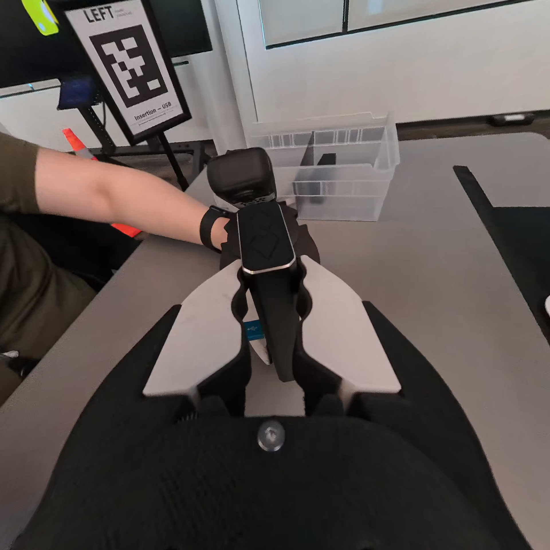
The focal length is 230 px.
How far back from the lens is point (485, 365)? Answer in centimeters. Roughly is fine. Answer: 22
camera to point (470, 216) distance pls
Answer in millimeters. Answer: 357
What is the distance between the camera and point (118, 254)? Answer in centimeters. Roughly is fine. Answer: 62
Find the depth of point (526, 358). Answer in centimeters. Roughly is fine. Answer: 22
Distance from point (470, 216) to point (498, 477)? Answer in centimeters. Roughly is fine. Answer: 33
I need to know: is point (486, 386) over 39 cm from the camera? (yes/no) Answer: no
